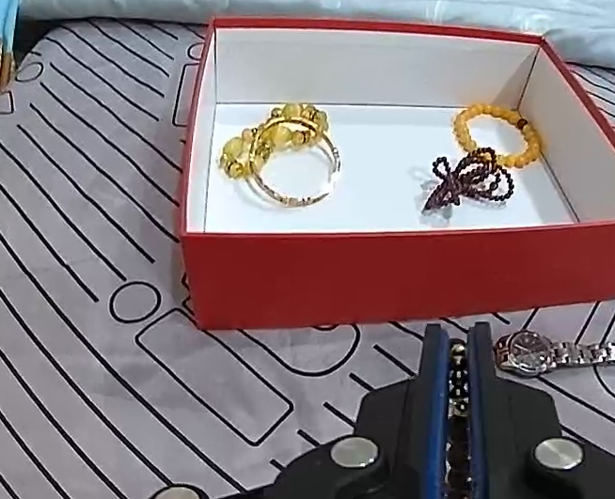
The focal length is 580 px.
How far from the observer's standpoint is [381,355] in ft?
0.871

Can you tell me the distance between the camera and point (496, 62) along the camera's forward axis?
0.373 metres

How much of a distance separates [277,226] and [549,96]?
8.02 inches

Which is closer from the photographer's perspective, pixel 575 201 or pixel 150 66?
pixel 575 201

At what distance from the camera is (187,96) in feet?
1.272

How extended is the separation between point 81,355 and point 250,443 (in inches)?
3.48

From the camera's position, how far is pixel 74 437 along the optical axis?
0.753 feet

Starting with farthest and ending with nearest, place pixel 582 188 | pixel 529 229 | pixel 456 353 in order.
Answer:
pixel 582 188 → pixel 529 229 → pixel 456 353

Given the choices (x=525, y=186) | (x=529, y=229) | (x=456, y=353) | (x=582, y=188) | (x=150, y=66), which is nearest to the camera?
(x=456, y=353)

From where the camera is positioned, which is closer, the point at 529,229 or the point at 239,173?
the point at 529,229

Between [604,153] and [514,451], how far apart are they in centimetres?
26.9

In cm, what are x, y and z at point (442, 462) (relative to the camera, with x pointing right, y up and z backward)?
(1.9, -3.3, -8.2)

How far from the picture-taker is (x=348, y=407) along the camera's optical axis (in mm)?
249

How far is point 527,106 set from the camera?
390 millimetres

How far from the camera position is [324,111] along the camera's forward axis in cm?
38.5

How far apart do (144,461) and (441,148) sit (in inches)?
10.34

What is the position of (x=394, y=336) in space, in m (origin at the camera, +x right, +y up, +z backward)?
(0.040, -0.042, -0.272)

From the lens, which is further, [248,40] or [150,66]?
[150,66]

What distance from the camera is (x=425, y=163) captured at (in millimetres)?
357

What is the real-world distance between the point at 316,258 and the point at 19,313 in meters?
0.157

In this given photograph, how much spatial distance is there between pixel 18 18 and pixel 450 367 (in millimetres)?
472

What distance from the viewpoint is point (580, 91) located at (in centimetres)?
31.8

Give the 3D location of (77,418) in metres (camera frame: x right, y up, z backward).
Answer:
(-0.105, -0.074, -0.235)
